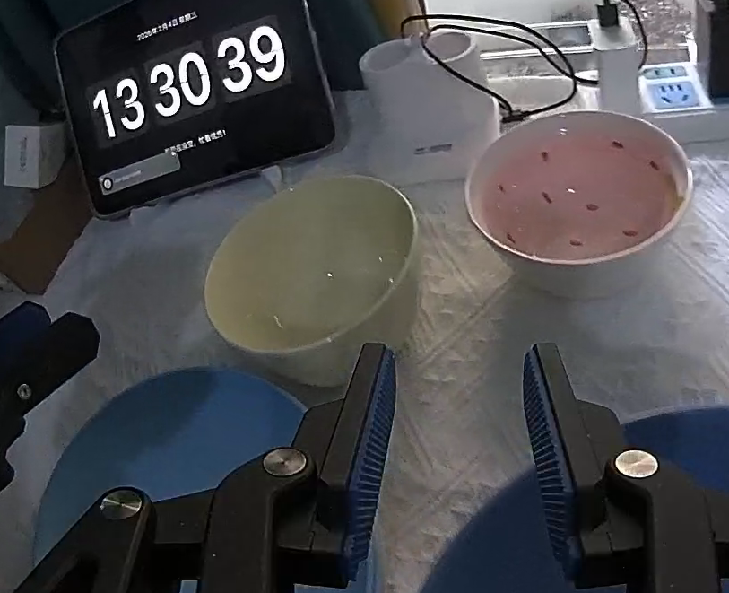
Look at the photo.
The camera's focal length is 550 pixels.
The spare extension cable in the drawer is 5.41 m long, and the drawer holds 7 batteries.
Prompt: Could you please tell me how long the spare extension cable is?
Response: 5.41 m

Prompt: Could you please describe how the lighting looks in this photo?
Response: The lighting is rather dim overall, with a brighter area towards the upper right.

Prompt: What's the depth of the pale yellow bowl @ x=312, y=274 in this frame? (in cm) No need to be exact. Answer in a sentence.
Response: The distance between the lens and the pale yellow bowl @ x=312, y=274 is 34 centimetres.

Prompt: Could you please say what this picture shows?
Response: A black gripper with blue ribbed pads reaches over a table covered in white cloth, with two bowls, blue round items, a tablet and a power strip with cables on it.

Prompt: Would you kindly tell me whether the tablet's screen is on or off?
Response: It is on.

